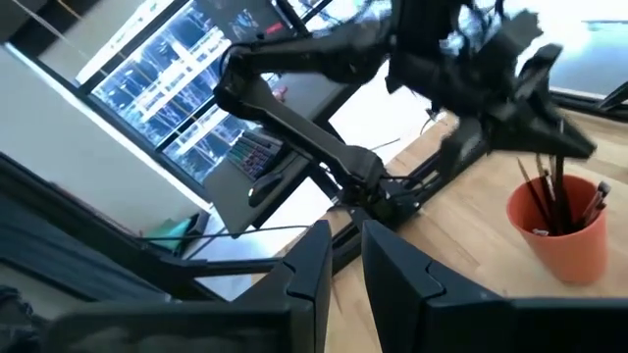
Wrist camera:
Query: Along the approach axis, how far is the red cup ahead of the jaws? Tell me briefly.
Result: 17.8 cm forward.
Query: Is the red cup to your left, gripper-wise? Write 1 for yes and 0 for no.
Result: 0
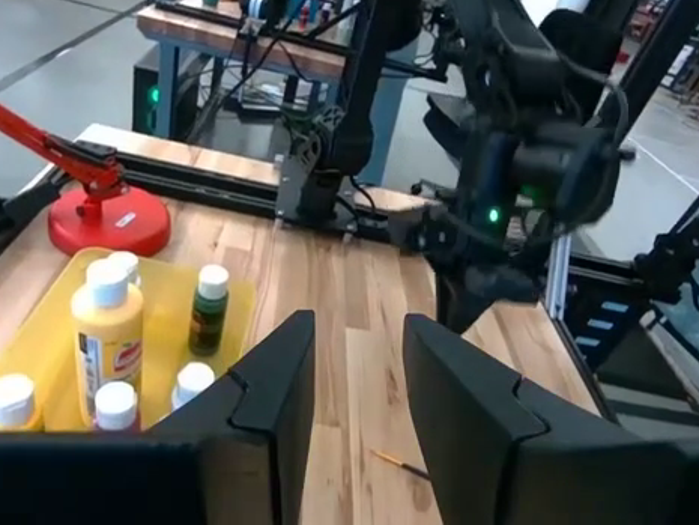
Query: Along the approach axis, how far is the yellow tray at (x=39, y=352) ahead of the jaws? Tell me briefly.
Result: 28.8 cm forward.
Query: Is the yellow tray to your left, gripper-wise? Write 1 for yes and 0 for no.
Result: 1
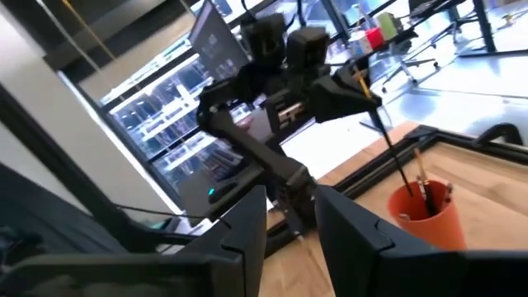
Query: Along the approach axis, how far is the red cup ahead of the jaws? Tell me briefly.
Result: 19.0 cm forward.
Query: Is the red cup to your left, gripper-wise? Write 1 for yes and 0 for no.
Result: 0
